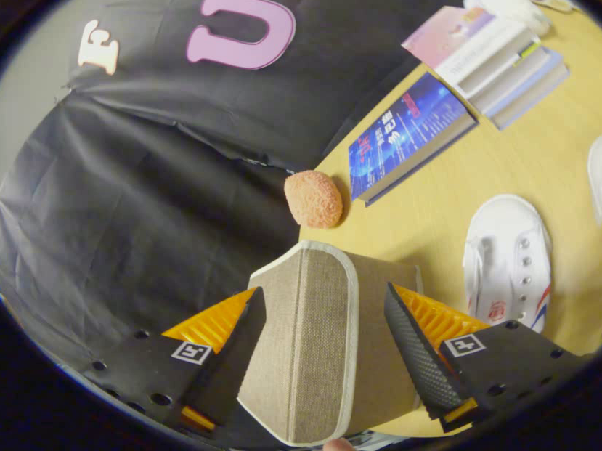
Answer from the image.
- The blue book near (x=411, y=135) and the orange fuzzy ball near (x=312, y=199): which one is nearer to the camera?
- That would be the blue book.
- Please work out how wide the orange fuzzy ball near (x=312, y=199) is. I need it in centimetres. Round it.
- It measures about 12 cm.
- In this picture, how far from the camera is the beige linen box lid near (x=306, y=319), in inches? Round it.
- The camera is 6 in from the beige linen box lid near (x=306, y=319).
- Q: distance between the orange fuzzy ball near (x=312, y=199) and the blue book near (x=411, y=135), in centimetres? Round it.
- Straight line: 24 cm.
